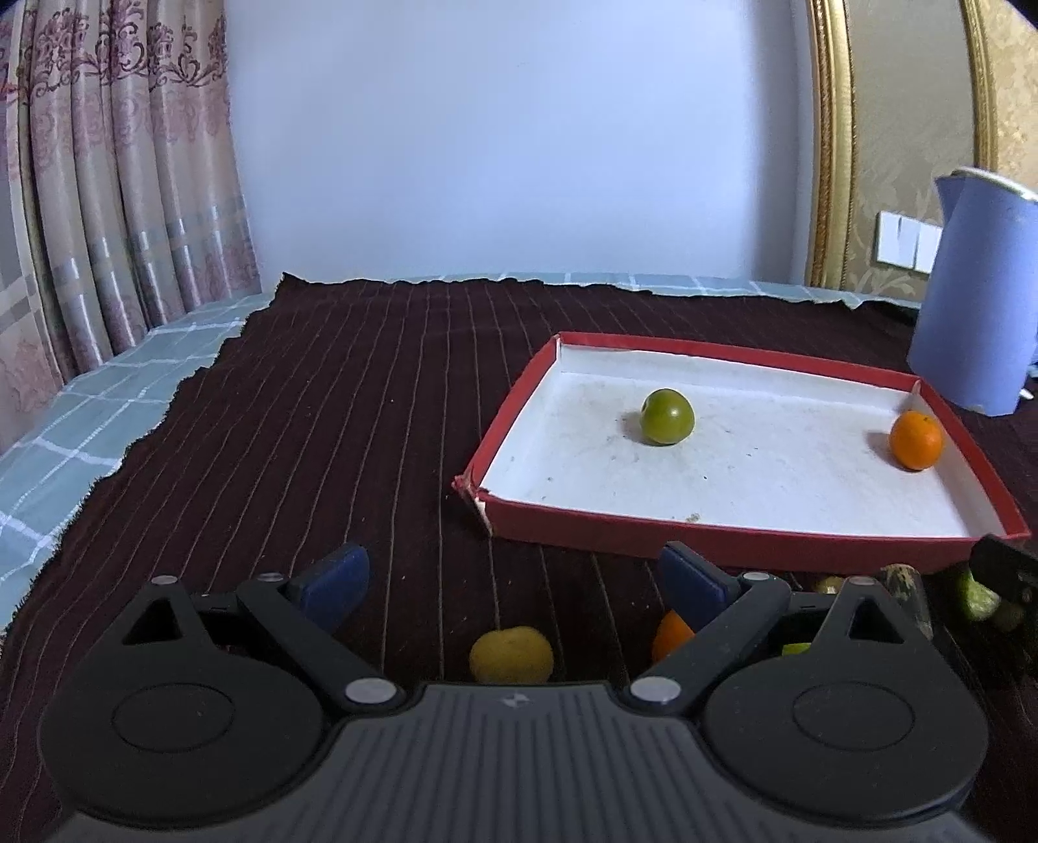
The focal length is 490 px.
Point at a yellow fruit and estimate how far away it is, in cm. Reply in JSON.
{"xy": [512, 654], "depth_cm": 16.2}
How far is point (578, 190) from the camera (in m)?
0.817
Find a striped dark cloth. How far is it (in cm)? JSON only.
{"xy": [290, 422], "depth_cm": 34.8}
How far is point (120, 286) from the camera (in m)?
0.637
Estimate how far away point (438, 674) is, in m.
0.176
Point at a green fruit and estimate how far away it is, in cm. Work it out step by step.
Pixel: (667, 415)
Edge pixels: (666, 388), (666, 445)
Apparent span = 445 − 388 = 57 px
Physical span ≈ 3.6 cm
Depth = focal length × physical span ÷ apparent span = 490 × 3.6 ÷ 57 = 30.9 cm
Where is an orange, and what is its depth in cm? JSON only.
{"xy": [916, 439], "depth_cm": 24.0}
